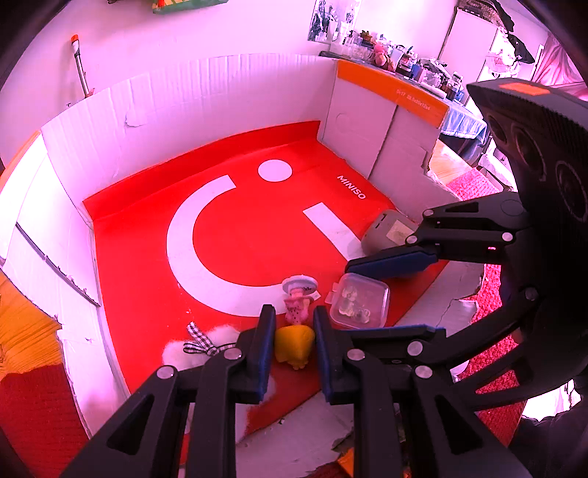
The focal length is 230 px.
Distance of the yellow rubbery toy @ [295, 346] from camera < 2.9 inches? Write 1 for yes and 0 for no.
0
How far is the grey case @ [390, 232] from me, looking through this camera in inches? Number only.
5.9
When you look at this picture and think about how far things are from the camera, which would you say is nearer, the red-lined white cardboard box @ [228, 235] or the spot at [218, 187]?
red-lined white cardboard box @ [228, 235]
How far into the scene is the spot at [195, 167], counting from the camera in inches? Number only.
7.1
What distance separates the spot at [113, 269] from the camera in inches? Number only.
5.0
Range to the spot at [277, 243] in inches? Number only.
6.3
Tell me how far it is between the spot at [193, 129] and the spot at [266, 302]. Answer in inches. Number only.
6.0
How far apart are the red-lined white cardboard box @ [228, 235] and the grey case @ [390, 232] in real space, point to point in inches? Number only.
4.6
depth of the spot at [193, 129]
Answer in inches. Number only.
6.1
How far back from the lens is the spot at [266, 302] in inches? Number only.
5.2
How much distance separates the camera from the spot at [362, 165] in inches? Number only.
8.5
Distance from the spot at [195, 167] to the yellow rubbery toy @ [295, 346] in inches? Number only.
6.8
